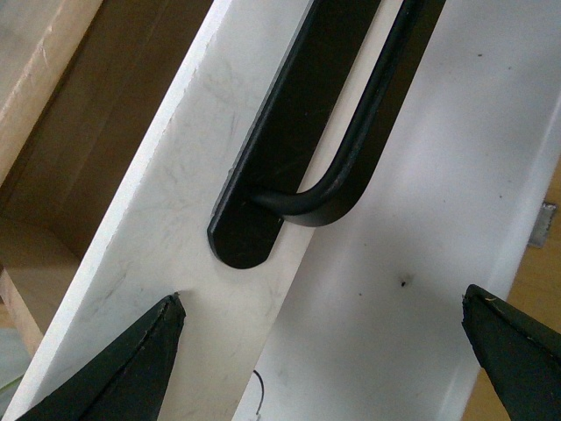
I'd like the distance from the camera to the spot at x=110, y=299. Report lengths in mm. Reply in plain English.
Approximately 88 mm.

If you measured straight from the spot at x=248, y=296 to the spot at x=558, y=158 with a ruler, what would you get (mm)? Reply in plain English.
Somewhere around 206 mm.

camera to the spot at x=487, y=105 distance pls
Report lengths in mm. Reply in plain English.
Roughly 242 mm from the viewpoint.

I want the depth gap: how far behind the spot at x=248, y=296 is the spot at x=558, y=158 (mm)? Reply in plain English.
Roughly 93 mm farther from the camera.

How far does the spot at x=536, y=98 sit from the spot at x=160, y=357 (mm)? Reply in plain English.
About 265 mm, straight-line.

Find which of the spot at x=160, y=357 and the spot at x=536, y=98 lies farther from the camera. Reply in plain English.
I'd go with the spot at x=536, y=98.

